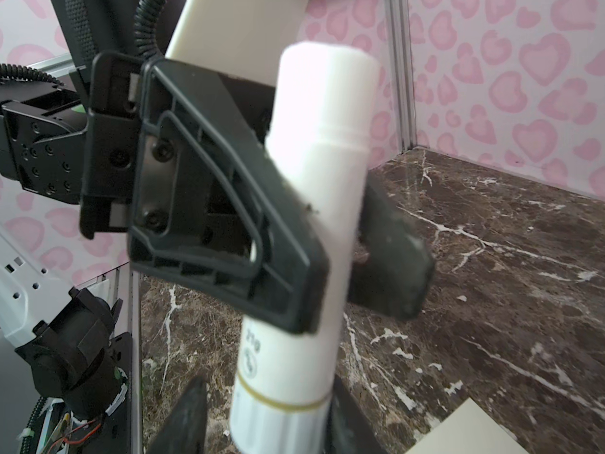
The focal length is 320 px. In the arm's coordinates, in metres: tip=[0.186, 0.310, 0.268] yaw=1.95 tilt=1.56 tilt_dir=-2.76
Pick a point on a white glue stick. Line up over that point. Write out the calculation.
White glue stick: pixel (317, 143)
Going straight down, the gripper lands at: (258, 368)
Error right in the picture ≈ 0.031 m
Error up in the picture ≈ 0.004 m
Picture right, in the arm's axes = (cos(yaw), sin(yaw)) = (cos(1.95), sin(1.95)) = (-0.370, 0.929)
Picture up, in the arm's axes = (-sin(yaw), cos(yaw)) = (-0.929, -0.370)
Move = error right * picture right + error up * picture up = 0.031 * (-0.370, 0.929) + 0.004 * (-0.929, -0.370) = (-0.015, 0.027) m
Target = tip + move = (0.186, 0.310) + (-0.015, 0.027) = (0.171, 0.337) m
Length of the move = sqrt((-0.015)^2 + 0.027^2) = 0.031 m
Lined up before the move (within 0.02 m)? 0.031 >= 0.02, so no
